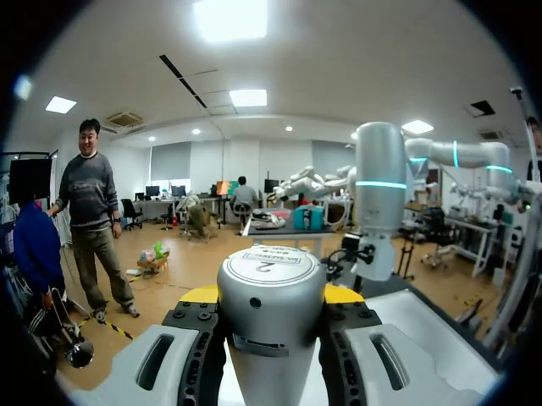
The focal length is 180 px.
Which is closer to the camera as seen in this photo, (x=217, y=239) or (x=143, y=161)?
(x=217, y=239)

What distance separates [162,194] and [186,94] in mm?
3225

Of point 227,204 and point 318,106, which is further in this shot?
point 227,204

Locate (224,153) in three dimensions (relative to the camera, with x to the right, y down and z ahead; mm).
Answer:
(-1382, -1537, 4612)

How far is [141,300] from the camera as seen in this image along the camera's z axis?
1278 mm

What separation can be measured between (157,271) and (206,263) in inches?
29.39

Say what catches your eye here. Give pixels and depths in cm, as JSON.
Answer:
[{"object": "silver inspection probe", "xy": [271, 333], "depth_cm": 6.2}]

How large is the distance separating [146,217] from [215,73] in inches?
174.26

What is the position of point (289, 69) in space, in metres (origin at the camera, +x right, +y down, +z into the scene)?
(0.180, -1.829, 1.815)

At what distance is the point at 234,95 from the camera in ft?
8.038

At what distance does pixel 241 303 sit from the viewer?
0.064m

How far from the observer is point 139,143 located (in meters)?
3.858

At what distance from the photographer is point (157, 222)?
436.8 centimetres

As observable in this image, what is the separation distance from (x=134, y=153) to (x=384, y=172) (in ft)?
19.326

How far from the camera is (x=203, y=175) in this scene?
4.603m

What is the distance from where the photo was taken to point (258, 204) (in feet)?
14.127

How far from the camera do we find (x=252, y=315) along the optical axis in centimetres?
6.3

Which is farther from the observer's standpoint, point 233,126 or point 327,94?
point 233,126
